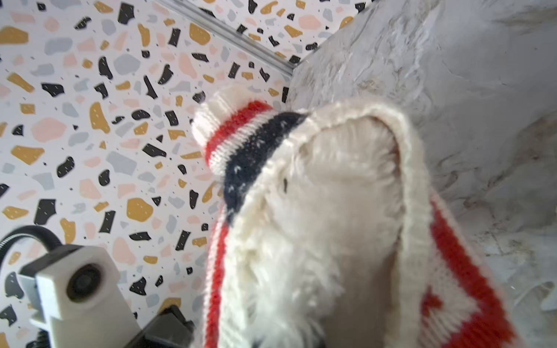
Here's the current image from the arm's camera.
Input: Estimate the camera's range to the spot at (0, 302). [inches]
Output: 23
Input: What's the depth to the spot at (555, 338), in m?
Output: 0.18
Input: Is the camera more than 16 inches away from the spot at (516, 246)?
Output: no
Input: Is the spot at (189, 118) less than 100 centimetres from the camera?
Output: yes
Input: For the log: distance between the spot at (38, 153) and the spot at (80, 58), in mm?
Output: 234
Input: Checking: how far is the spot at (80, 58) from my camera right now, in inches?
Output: 25
